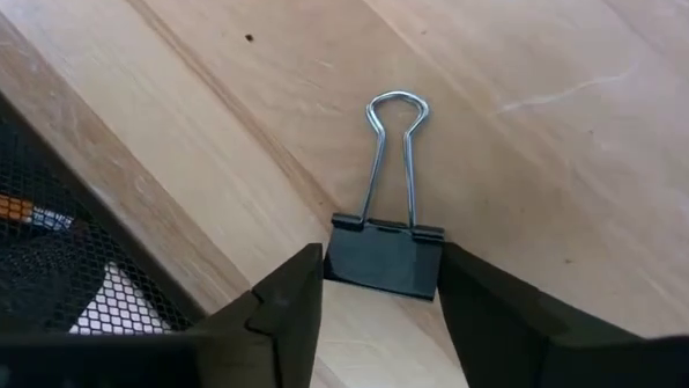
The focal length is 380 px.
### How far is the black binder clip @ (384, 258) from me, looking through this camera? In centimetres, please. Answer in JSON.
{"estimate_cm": 10.4}

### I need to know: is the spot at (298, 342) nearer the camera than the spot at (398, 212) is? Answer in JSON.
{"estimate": true}

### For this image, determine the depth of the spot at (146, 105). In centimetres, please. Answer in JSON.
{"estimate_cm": 11.6}

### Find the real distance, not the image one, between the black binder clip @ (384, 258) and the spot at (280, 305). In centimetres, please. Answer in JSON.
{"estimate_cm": 4.3}

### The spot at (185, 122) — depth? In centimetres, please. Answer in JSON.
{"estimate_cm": 11.5}

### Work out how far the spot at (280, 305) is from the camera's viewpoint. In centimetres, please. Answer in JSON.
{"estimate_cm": 6.7}

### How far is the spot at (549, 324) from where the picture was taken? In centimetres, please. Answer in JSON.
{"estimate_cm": 6.1}

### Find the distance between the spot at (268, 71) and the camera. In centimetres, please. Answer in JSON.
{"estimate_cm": 10.8}

